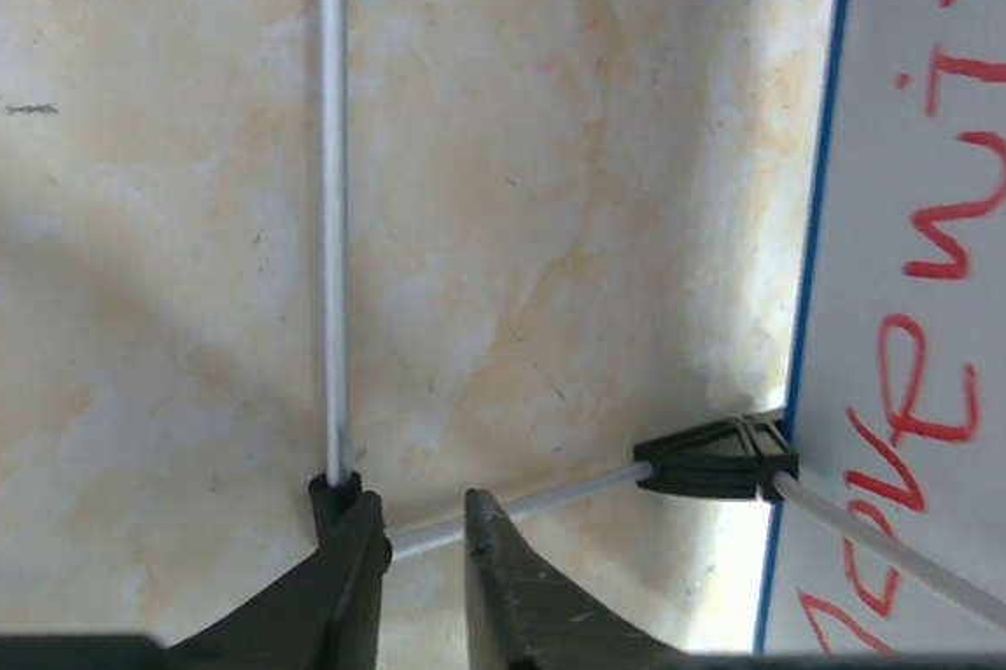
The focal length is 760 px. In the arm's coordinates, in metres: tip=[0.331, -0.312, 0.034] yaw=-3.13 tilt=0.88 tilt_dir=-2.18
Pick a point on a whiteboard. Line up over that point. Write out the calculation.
Whiteboard: pixel (975, 298)
Spot straight below the gripper: (374, 487)
Gap right in the picture ≈ 0.100 m
Gap up in the picture ≈ 0.041 m
Picture right, in the arm's axes = (cos(yaw), sin(yaw)) = (cos(-3.13), sin(-3.13)) = (-1.000, -0.012)
Picture up, in the arm's axes = (-sin(yaw), cos(yaw)) = (0.012, -1.000)
Move = gap right × picture right + gap up × picture up = 0.100 × (-1.000, -0.012) + 0.041 × (0.012, -1.000) = (-0.100, -0.042) m
Target = tip + move = (0.331, -0.312) + (-0.100, -0.042) = (0.231, -0.354) m
Distance to move = √((-0.100)² + (-0.042)²) = 0.108 m
Lined up before the move (within 0.02 m)? 0.108 ≥ 0.02, so no
